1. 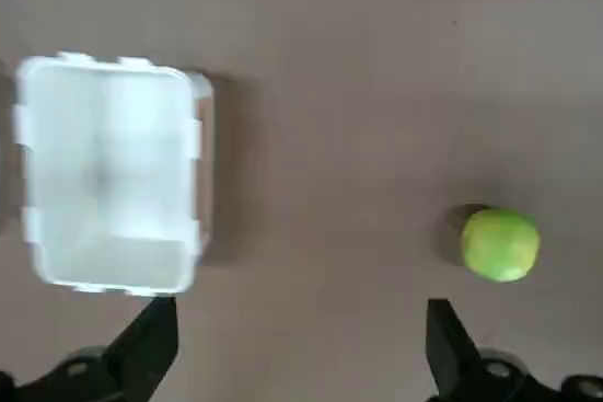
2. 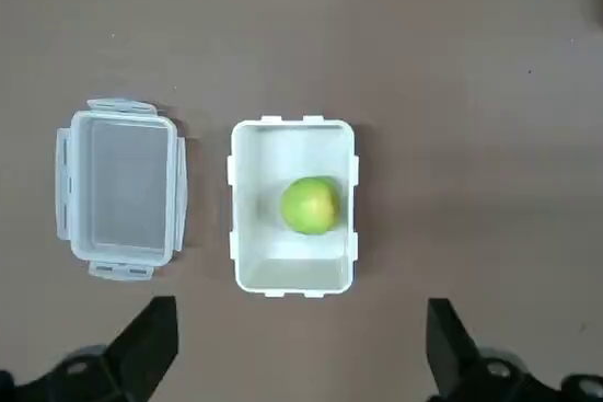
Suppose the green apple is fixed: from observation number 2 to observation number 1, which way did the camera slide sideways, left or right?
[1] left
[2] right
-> 1
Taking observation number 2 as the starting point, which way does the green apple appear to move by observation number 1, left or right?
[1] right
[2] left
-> 1
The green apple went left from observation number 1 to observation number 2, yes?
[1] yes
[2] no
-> 1
